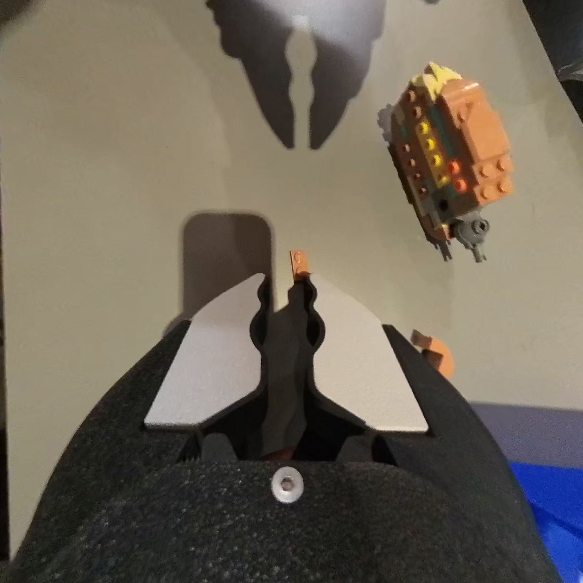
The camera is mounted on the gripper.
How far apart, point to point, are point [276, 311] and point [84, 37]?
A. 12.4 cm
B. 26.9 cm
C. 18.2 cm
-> C
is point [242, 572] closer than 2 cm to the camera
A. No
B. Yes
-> A
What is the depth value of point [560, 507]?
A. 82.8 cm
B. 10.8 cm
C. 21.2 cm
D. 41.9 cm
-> B
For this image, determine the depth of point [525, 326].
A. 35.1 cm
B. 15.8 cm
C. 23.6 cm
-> B
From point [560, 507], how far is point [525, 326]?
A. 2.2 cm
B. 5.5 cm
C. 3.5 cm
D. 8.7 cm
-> D
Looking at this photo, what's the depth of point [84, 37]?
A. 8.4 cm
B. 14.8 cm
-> B
